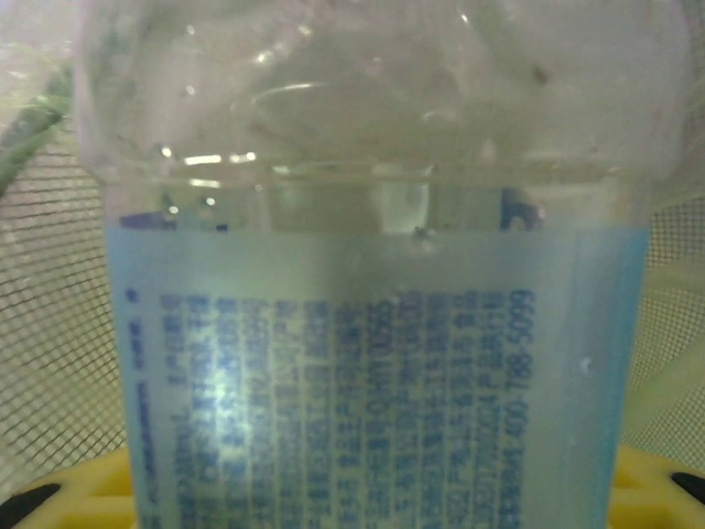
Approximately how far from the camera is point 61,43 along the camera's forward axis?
115mm

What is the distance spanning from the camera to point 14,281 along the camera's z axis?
11.6cm

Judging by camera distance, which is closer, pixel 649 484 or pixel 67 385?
pixel 649 484

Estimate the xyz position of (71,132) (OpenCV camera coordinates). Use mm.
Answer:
(-82, -38, 122)

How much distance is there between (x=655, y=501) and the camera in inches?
2.21

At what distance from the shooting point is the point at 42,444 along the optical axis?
0.111 metres

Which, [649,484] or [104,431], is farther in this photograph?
[104,431]

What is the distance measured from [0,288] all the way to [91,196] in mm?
36

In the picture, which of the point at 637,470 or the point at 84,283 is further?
the point at 84,283

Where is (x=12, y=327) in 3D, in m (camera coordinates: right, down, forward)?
(-0.090, 0.017, 0.112)

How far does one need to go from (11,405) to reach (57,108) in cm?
7.9

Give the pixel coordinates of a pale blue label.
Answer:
(375,364)

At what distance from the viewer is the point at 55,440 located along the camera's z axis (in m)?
0.114

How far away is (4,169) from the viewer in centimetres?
11.4

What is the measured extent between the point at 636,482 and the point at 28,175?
0.503ft

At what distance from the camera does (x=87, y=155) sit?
12.6 cm

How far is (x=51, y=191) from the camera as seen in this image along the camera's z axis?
12.3 cm
